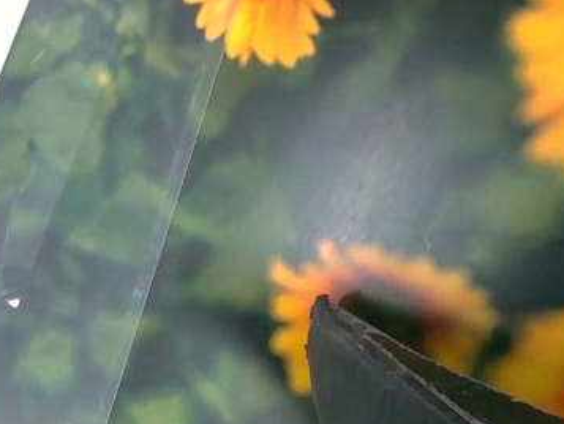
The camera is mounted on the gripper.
The image puts the spot at pixel x=251, y=60 at a depth of 0.166 meters.
Looking at the spot at pixel x=343, y=179 and the spot at pixel x=479, y=391, what sits nearer the lens is the spot at pixel x=479, y=391.
Between the spot at pixel x=443, y=171 and the spot at pixel x=19, y=334, the one closer to the camera is the spot at pixel x=443, y=171.
The camera is separated from the spot at pixel x=318, y=295 by 0.157 meters.
Relative to the camera, the spot at pixel x=218, y=363 sits at a depth of 0.170 meters.
